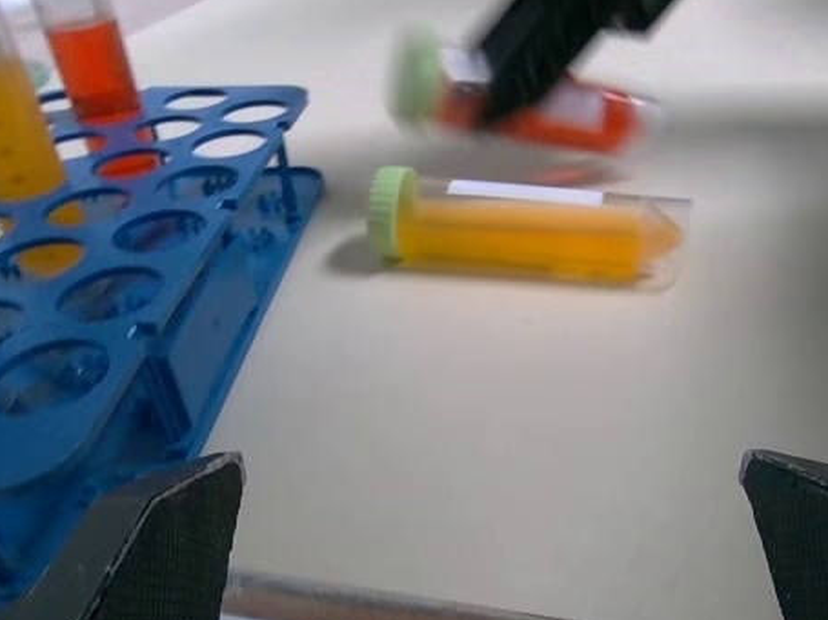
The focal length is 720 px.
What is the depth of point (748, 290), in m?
0.25
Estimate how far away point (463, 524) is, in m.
0.18
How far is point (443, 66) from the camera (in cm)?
30.0
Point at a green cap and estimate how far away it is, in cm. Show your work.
Pixel: (397, 184)
Edge pixels: (377, 249), (400, 168)
Apparent span = √((400 − 377)² + (249 − 168)²) = 84 px
Real span ≈ 3.1 cm
Distance = focal length × real span / apparent span = 720 × 3.1 / 84 = 26.6 cm
